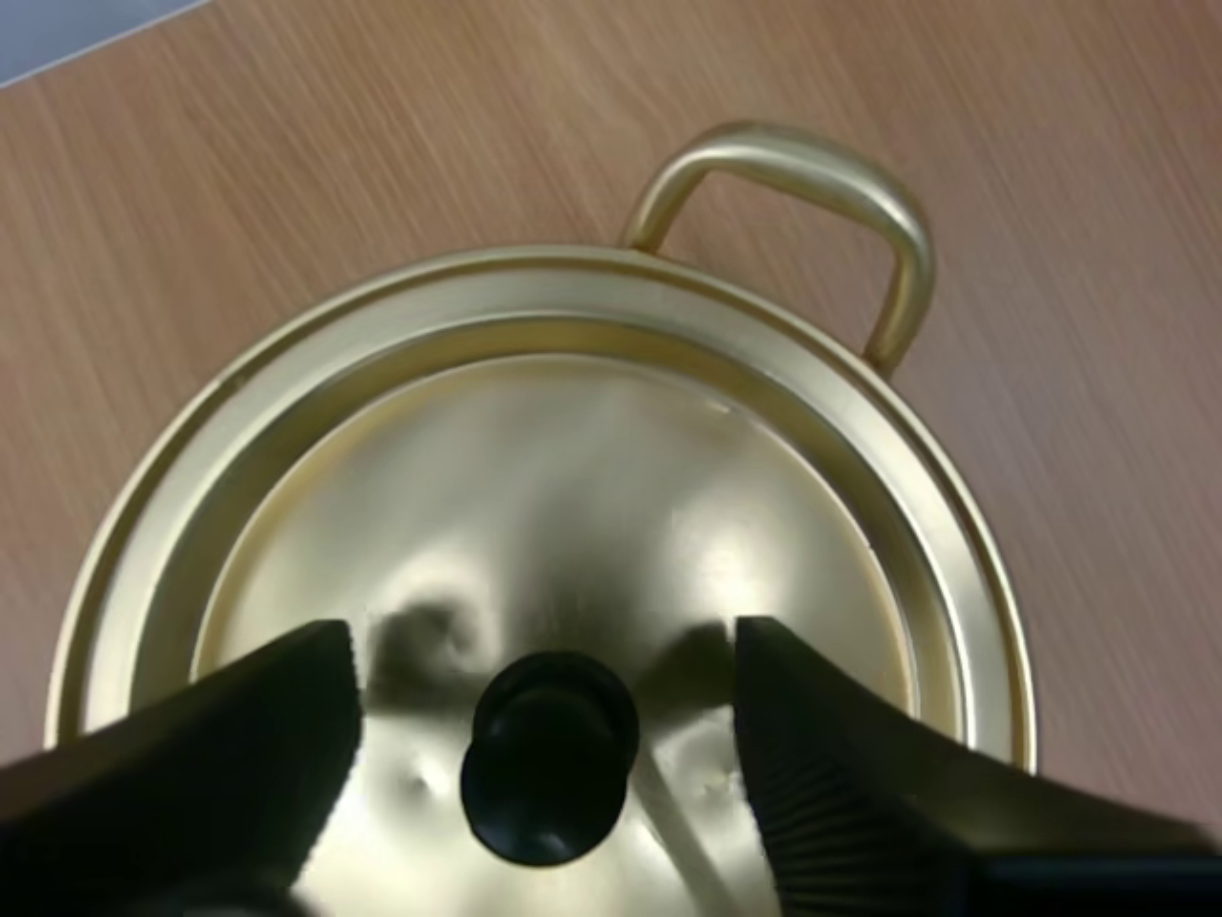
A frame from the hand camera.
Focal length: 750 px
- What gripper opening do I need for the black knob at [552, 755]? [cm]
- Roughly 2.4 centimetres.
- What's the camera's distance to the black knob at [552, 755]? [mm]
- Roughly 106 millimetres.
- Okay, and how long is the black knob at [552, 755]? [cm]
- Roughly 3.4 centimetres.
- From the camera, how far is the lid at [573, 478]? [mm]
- Roughly 140 millimetres.
